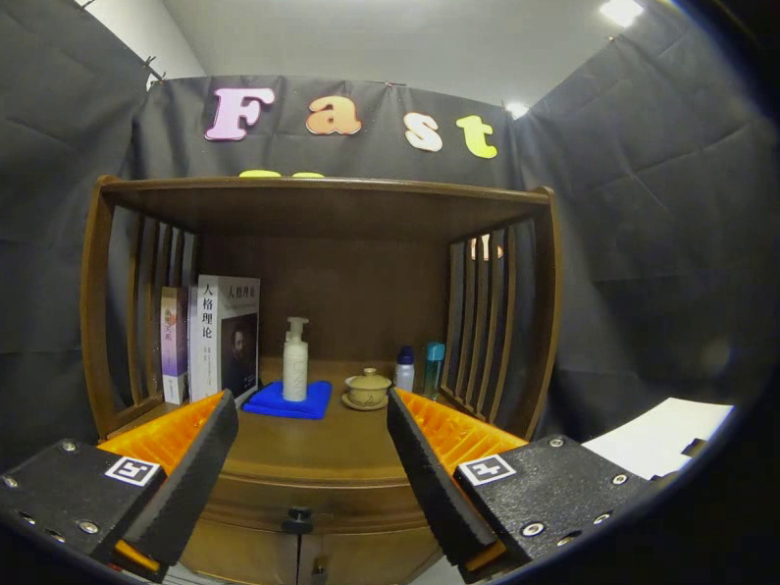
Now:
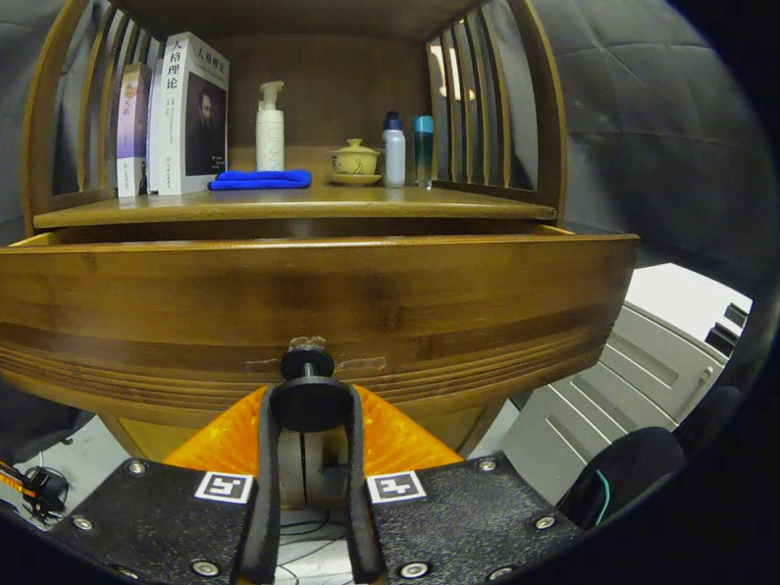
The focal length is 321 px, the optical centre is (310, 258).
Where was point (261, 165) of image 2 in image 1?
[286, 390]
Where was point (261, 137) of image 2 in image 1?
[287, 369]
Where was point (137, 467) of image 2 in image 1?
on the gripper
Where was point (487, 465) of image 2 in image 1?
on the gripper
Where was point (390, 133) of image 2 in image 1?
[402, 369]
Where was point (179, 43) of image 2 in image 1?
[209, 288]
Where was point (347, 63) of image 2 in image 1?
[373, 273]
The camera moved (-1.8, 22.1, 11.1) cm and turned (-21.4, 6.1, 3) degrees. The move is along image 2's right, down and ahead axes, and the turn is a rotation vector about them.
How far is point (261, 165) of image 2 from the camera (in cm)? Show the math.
Same point in image 1: (286, 390)
Lens distortion: too large to triangulate
Estimated depth ≈ 46.8 cm
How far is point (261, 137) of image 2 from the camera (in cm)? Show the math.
Same point in image 1: (287, 369)
Lens distortion: too large to triangulate
Estimated depth ≈ 45.2 cm
